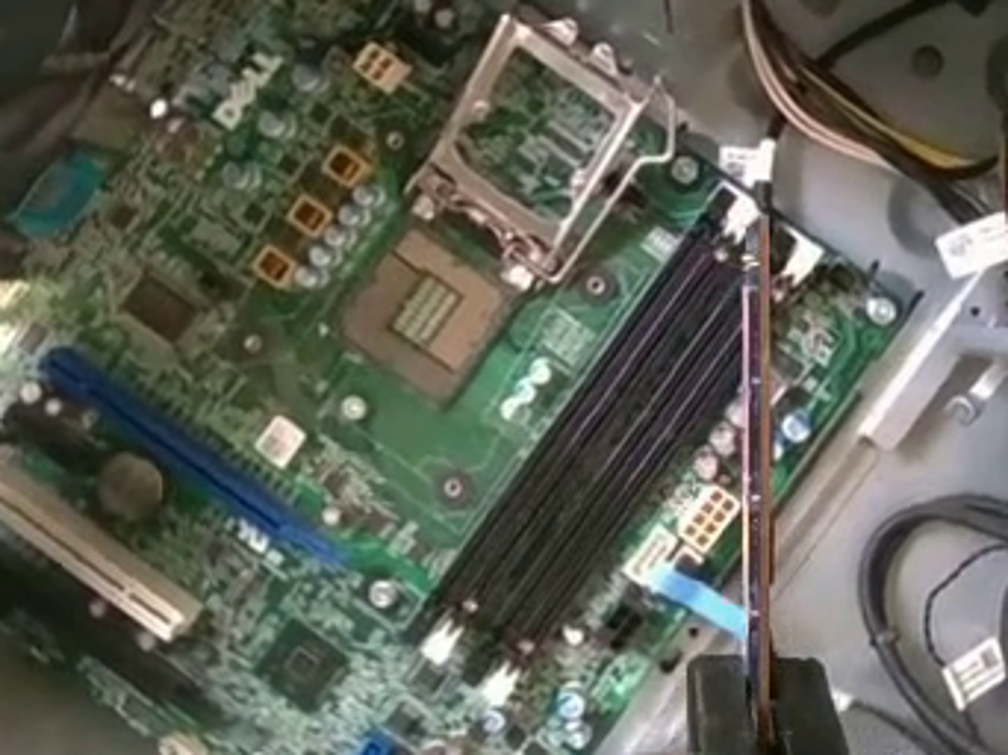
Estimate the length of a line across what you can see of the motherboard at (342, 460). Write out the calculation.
Physical size ≈ 24.8 cm
Edges: (145, 735), (622, 73)
Size in pixels = √((622 − 145)² + (735 − 73)²) = 816 px
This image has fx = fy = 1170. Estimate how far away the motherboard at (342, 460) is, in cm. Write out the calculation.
Distance = focal length × physical size / size in pixels = 1170 × 24.8 / 816 = 35.6 cm
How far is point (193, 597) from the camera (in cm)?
35.4
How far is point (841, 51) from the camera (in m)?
0.352
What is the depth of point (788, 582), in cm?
36.5
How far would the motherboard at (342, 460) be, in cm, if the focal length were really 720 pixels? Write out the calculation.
Distance = focal length × physical size / size in pixels = 720 × 24.8 / 816 = 21.9 cm
